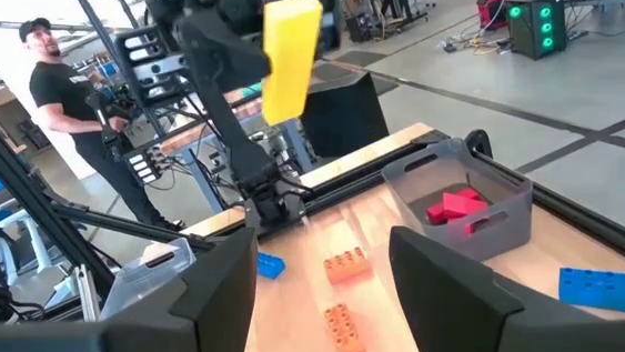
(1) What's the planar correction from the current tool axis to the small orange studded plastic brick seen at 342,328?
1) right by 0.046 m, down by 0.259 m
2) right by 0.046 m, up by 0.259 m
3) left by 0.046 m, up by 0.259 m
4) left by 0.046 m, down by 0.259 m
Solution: 1
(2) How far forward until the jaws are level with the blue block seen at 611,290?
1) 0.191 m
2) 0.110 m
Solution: 1
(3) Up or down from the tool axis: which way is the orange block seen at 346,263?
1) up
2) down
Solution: 2
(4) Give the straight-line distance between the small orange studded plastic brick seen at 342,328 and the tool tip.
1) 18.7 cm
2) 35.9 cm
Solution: 2
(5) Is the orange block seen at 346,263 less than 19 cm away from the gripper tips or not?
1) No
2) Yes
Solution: 1
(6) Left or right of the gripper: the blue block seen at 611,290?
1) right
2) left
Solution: 1
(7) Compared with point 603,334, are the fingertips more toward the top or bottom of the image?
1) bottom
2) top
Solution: 2
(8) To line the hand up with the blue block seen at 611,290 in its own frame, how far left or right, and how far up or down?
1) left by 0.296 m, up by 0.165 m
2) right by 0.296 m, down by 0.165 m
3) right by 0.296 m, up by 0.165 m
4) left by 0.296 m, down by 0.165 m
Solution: 2
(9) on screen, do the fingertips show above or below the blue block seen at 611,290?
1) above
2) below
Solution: 1
